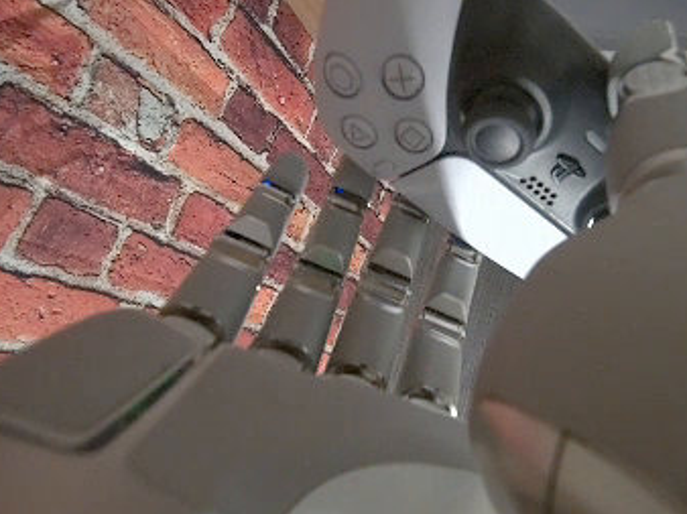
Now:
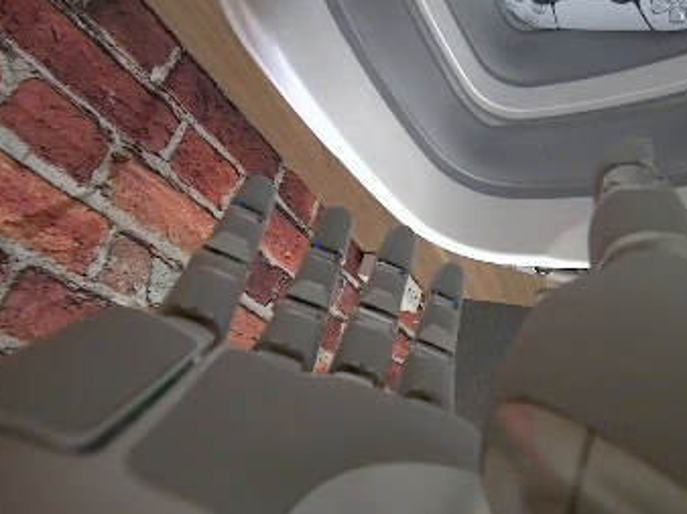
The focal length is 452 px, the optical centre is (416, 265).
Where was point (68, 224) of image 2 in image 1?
[43, 38]
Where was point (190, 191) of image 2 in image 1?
[176, 15]
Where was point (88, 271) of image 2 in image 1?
[72, 95]
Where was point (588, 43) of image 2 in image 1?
out of view
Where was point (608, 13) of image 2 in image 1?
out of view
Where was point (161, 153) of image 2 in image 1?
out of view
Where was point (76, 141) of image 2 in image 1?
out of view
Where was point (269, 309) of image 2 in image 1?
[263, 159]
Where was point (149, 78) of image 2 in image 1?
out of view
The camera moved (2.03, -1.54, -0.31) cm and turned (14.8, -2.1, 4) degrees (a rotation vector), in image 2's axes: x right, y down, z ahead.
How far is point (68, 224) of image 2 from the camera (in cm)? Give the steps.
Same point in image 1: (43, 38)
Lens distortion: small, but non-square pixels can throw off triangulation
Depth by eye ≈ 43.3 cm
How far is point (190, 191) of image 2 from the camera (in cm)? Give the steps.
Same point in image 1: (176, 15)
Lens distortion: small, but non-square pixels can throw off triangulation
Depth by eye ≈ 53.9 cm
